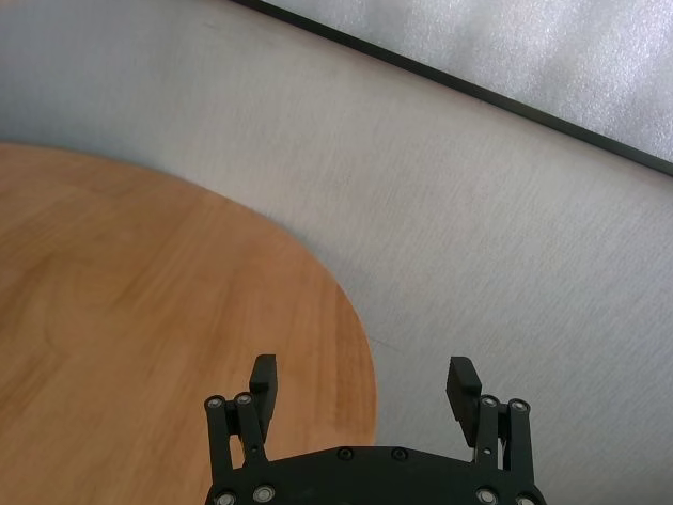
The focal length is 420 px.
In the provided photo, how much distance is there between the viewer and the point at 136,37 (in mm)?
542

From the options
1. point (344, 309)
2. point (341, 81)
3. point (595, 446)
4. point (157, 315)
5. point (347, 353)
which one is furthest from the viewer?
point (595, 446)

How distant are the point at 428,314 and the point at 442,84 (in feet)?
0.982

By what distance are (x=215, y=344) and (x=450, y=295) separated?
0.336m

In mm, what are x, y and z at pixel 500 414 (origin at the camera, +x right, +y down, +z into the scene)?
(54, 53, 137)

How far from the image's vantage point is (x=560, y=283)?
0.523 metres

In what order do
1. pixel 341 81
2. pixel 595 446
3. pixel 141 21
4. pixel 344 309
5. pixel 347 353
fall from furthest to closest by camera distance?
1. pixel 595 446
2. pixel 141 21
3. pixel 341 81
4. pixel 344 309
5. pixel 347 353

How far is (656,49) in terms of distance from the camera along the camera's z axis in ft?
1.294

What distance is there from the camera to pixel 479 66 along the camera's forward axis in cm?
43.7

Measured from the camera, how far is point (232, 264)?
45.9cm

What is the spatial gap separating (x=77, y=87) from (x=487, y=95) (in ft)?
1.802

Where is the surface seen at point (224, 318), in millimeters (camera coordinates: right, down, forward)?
(-101, 60, 380)

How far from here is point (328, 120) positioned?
0.521 metres

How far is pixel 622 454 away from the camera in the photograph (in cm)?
59.4

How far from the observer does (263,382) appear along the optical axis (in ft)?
0.483

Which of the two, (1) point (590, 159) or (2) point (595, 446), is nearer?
(1) point (590, 159)

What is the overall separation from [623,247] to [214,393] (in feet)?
1.557

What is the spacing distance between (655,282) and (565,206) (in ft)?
0.466

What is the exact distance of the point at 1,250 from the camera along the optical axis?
359mm

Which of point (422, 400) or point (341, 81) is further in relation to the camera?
point (422, 400)

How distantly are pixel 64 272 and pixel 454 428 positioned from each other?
22.52 inches

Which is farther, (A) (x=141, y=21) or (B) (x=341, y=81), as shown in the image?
(A) (x=141, y=21)

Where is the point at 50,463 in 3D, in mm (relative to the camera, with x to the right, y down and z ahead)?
(-158, 117, 230)
